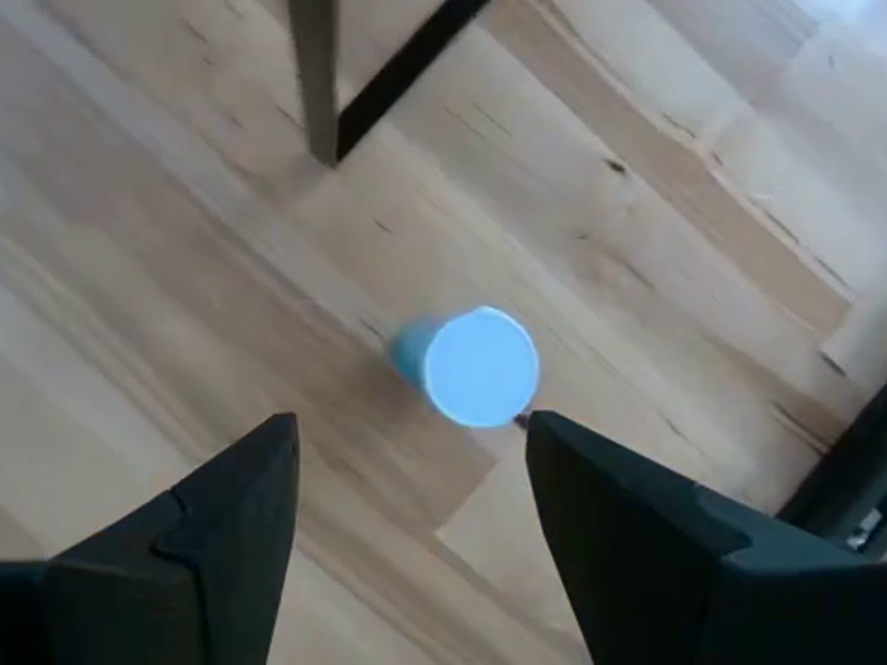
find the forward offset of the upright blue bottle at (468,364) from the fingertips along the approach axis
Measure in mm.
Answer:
~25 mm
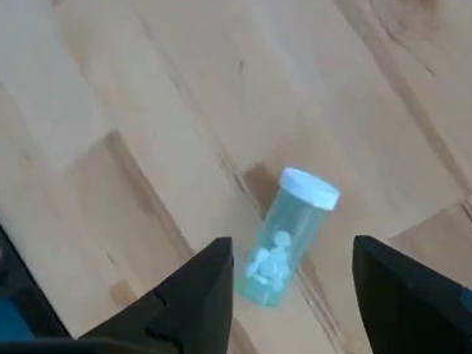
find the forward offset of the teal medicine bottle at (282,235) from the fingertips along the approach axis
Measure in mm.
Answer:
~78 mm
